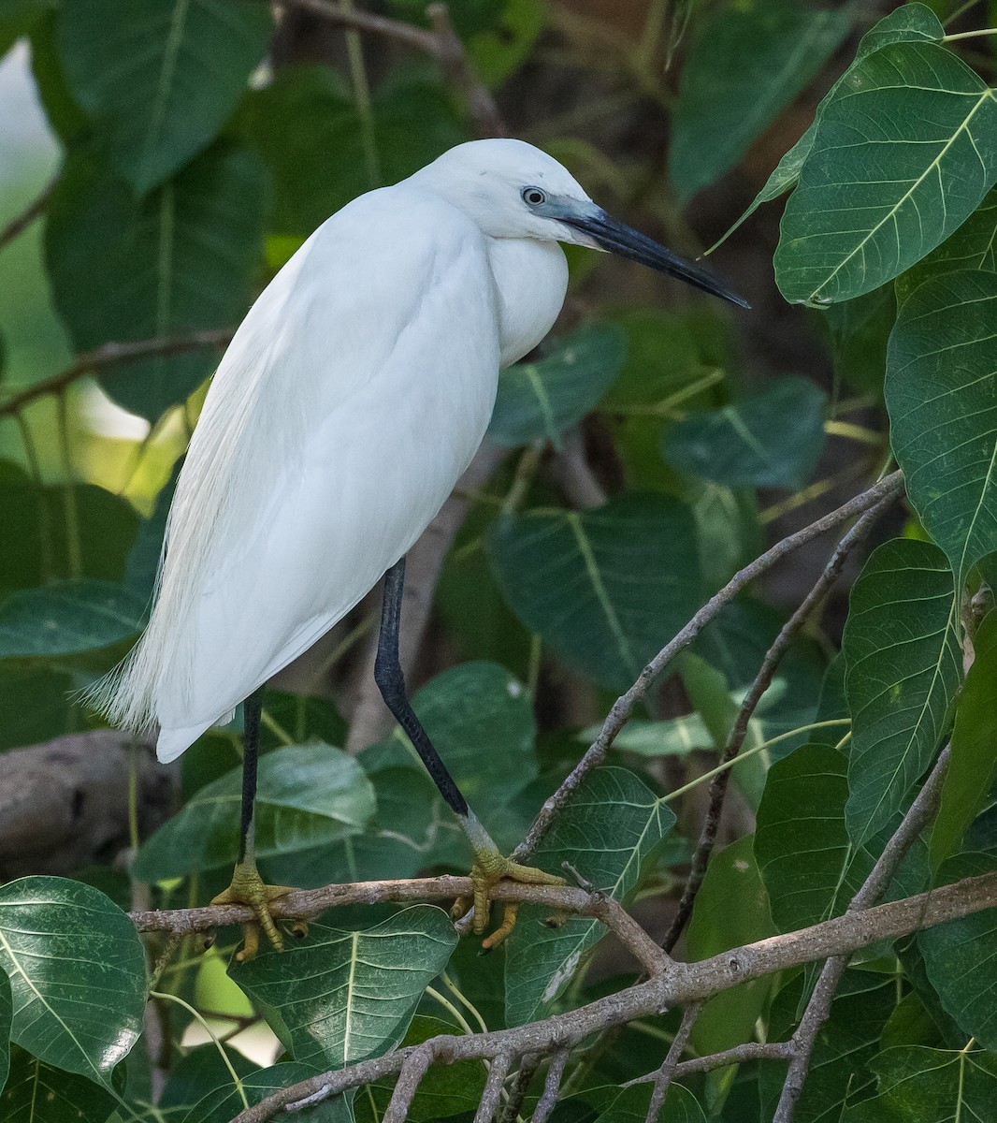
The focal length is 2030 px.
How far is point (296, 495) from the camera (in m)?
0.79
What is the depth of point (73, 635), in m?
0.81
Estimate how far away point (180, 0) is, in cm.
111.2
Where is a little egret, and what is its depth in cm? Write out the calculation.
Position in the image: (354, 449)
Edges: (220, 898), (507, 140)
Size in the image = sqrt((507 - 220)^2 + (898 - 140)^2) = 811 px
Actual size: about 32.0 cm
Depth = focal length * actual size / size in the image = 2030 * 32.0 / 811 = 80.1 cm
